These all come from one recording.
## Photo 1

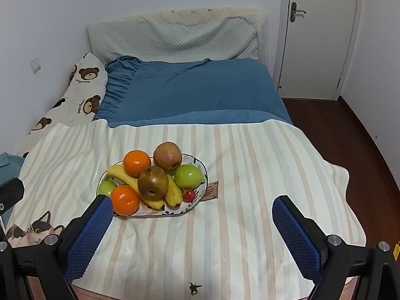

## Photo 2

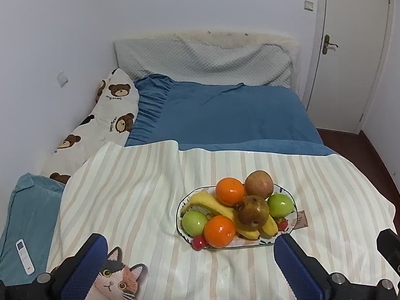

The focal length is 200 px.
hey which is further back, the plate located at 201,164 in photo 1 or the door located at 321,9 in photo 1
The door
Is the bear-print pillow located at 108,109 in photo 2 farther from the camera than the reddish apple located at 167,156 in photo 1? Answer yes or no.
Yes
